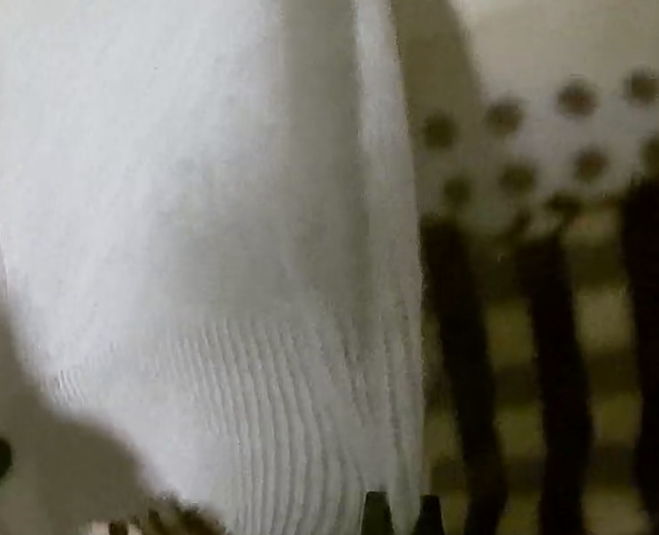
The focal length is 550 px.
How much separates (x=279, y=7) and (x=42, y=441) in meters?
0.19

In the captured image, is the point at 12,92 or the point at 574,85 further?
the point at 12,92

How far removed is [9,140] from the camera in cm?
20.6

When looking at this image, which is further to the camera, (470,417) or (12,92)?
(12,92)

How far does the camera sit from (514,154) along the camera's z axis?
0.426 feet

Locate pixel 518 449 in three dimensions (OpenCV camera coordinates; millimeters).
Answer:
(51, 49, 137)

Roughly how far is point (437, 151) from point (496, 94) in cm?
2.3

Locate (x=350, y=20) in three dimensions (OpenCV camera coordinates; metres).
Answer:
(0.003, -0.060, 0.122)

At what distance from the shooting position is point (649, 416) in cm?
11.6

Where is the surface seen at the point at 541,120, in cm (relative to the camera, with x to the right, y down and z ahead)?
(5.0, -3.7, 12.2)

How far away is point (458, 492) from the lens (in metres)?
0.15

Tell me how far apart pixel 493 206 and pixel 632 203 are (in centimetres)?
3.6

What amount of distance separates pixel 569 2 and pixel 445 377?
10.5 cm

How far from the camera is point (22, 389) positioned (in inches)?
8.13

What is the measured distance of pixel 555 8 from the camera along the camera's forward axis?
0.368ft

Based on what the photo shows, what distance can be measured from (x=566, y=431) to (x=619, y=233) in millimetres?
54

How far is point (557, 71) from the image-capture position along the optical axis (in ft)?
0.38

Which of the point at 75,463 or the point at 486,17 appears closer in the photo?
the point at 486,17

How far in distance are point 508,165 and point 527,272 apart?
1.10 inches

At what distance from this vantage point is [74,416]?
20.2 centimetres

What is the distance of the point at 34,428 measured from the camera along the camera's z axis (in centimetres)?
20.1
